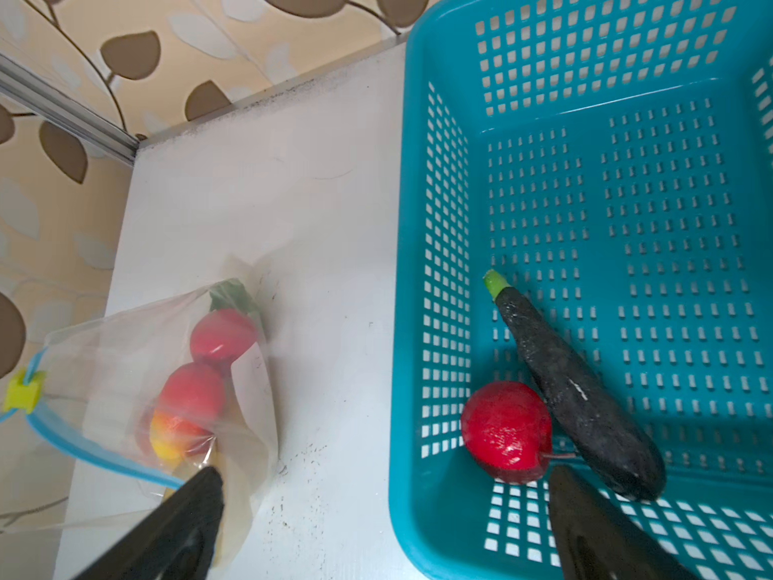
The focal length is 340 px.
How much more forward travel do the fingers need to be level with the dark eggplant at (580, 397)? The gripper's remaining advance to be level with the dark eggplant at (580, 397) is 0.107 meters.
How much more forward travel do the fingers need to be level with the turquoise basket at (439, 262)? The gripper's remaining advance to be level with the turquoise basket at (439, 262) is 0.166 meters.
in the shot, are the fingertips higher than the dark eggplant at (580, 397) Nope.
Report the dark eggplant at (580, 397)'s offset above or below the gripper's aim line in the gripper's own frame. In the gripper's own frame, the vertical correction needed to align with the dark eggplant at (580, 397) is 0.071 meters down.
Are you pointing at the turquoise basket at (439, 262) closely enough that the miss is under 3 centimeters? nope
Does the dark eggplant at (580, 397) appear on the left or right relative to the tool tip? Relative to the gripper, the dark eggplant at (580, 397) is on the right.
